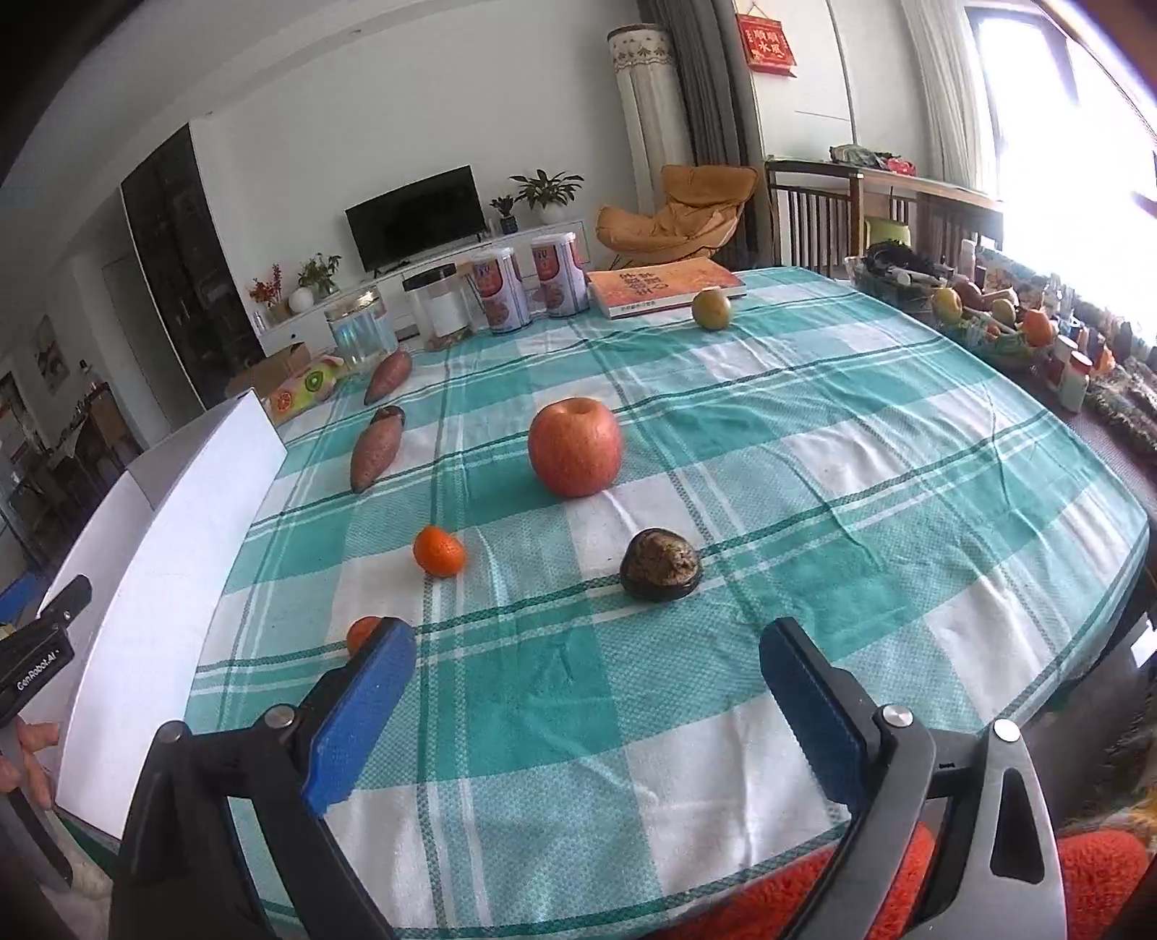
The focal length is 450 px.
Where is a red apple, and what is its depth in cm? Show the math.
Position in the image: (576, 439)
Edges: (564, 400), (588, 495)
Size in the image = √((588 − 564)² + (495 − 400)²) = 98 px
Actual size ≈ 6.7 cm
Depth = focal length × actual size / size in the image = 450 × 6.7 / 98 = 30.8 cm
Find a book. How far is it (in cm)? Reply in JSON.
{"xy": [628, 291], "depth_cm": 57.4}
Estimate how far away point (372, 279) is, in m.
2.481
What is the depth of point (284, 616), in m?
0.272
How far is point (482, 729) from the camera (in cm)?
19.3
